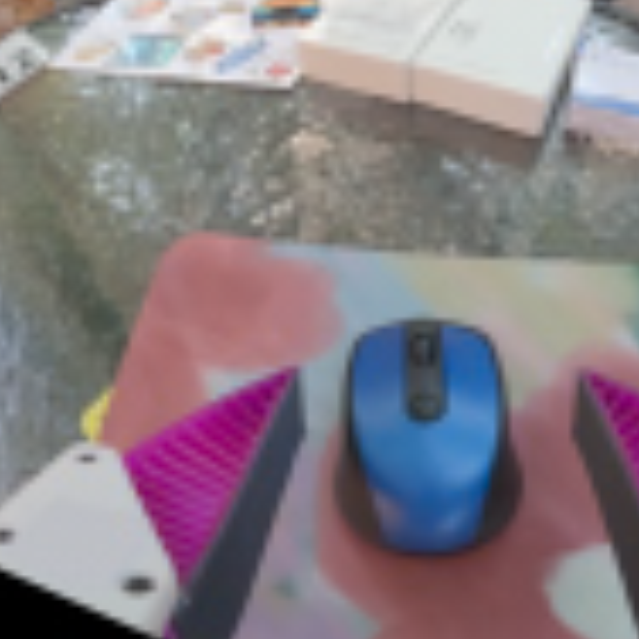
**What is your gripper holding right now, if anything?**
Nothing, the jaws are open

**If I drew a straight line from the blue mouse at pixel (431,431) to the spot at pixel (547,30), how long would it be? Answer in a sentence.**
A straight line from the blue mouse at pixel (431,431) to the spot at pixel (547,30) would be 249 millimetres long.

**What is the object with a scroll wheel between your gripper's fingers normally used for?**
Controlling a computer's cursor

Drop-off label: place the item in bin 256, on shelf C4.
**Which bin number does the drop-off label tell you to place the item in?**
Bin 256

**I want the one farther from the camera, the spot at pixel (418,622) or the spot at pixel (322,37). Answer in a sentence.**
When the spot at pixel (418,622) and the spot at pixel (322,37) are compared by camera distance, the farther is the spot at pixel (322,37).

**At what distance from the camera does the blue mouse at pixel (431,431) appear? Answer in a sentence.**
The camera sees the blue mouse at pixel (431,431) at a depth of 187 millimetres.

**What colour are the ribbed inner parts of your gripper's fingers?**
Magenta

